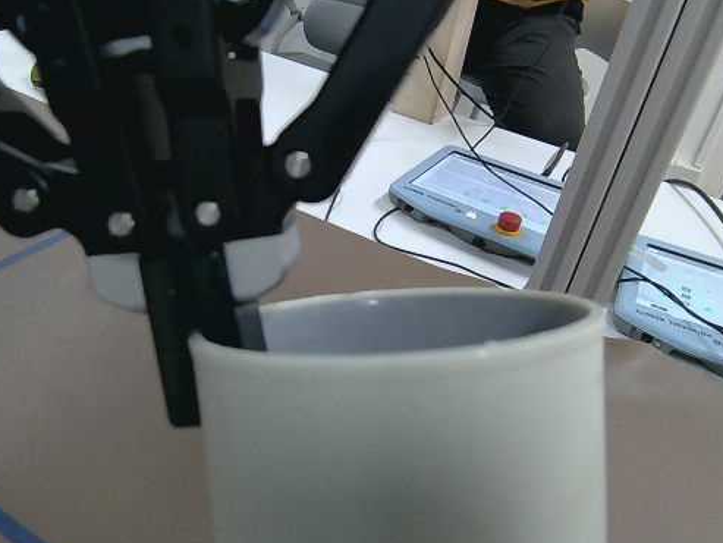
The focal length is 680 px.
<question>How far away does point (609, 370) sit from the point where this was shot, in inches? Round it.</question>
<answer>22 in</answer>
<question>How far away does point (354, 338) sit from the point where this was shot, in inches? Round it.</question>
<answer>7 in</answer>
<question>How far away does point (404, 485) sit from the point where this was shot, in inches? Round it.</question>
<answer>5 in</answer>
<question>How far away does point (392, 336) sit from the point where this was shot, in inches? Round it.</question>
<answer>7 in</answer>
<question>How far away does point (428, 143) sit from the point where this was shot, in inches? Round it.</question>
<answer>46 in</answer>
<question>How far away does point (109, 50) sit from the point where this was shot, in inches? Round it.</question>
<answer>5 in</answer>
